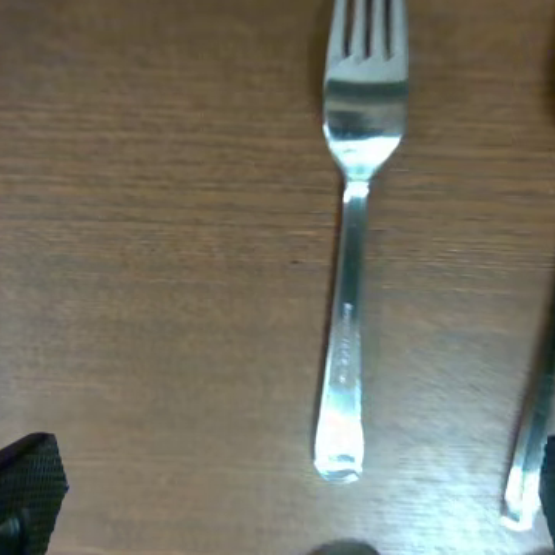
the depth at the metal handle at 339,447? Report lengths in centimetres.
Approximately 20.2 cm
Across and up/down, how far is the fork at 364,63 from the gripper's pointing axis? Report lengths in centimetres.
Right 2.2 cm, up 6.6 cm
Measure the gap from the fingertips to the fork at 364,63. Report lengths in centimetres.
Approximately 12.9 cm
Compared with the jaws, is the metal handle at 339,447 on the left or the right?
Right
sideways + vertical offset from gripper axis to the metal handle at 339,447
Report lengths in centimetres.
Right 1.7 cm, down 7.6 cm
